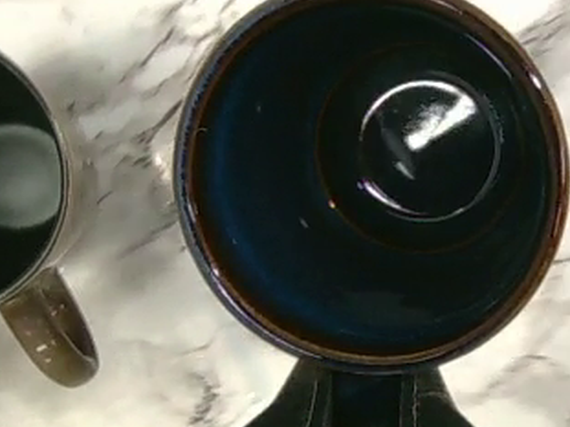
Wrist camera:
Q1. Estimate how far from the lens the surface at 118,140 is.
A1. Around 26.1 cm.

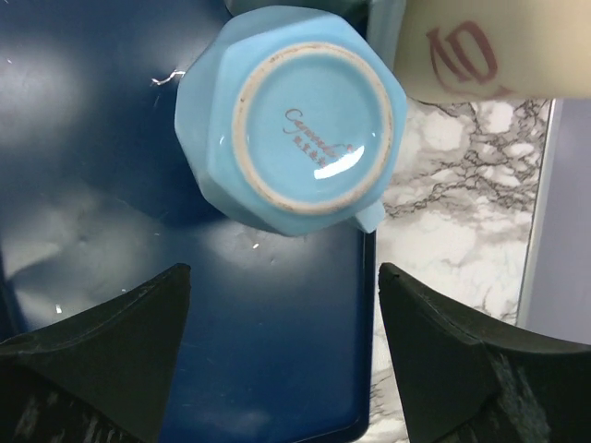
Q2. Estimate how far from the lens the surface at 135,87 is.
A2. Around 18.1 cm.

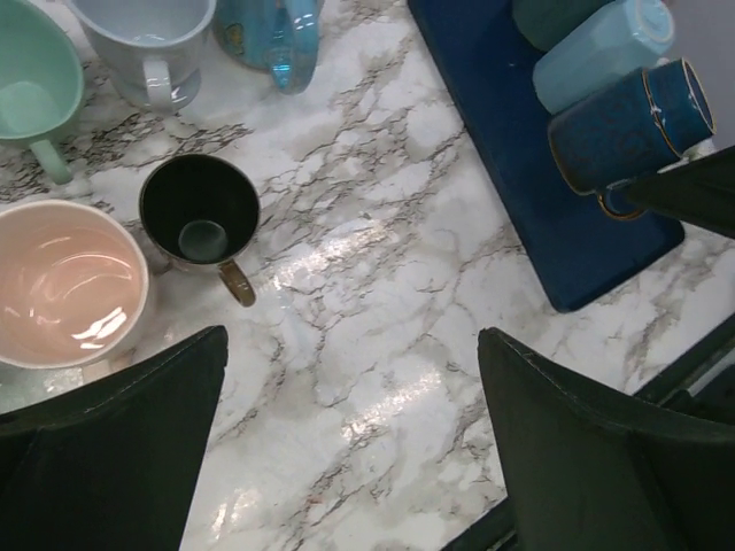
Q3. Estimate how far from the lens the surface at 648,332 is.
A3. Around 48.1 cm.

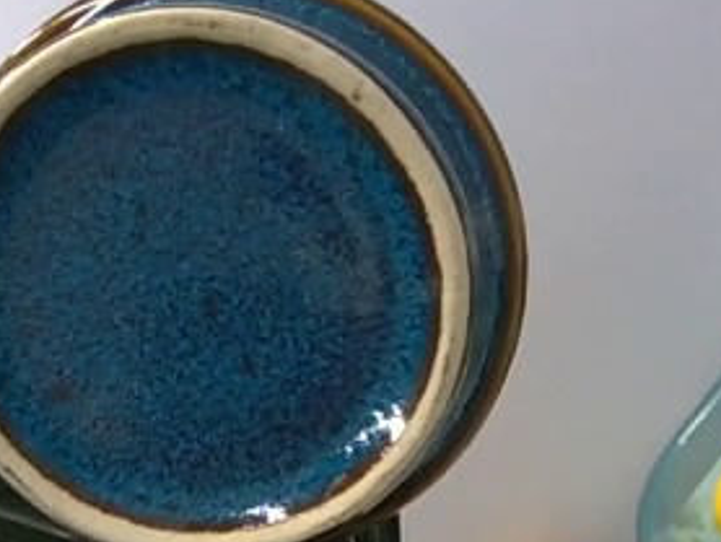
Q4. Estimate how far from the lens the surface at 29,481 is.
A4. Around 9.6 cm.

